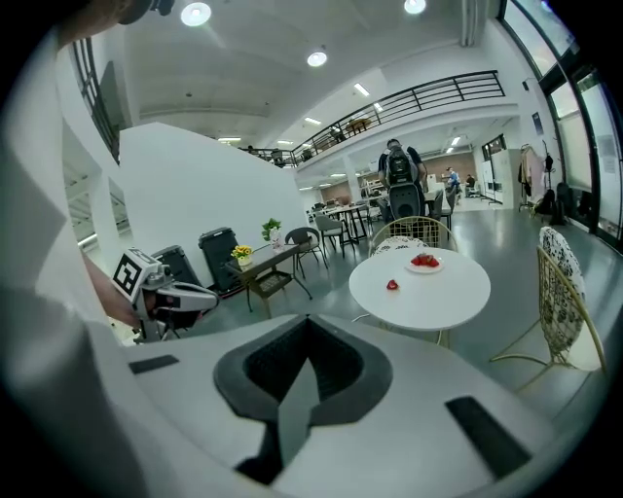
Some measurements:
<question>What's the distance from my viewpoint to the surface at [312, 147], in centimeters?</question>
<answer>528</answer>
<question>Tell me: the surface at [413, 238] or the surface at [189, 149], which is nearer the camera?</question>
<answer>surface at [413, 238]</answer>
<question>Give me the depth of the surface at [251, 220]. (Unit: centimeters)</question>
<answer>294</answer>
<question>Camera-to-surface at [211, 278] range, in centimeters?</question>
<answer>226</answer>
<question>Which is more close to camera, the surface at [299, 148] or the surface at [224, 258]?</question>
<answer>surface at [224, 258]</answer>
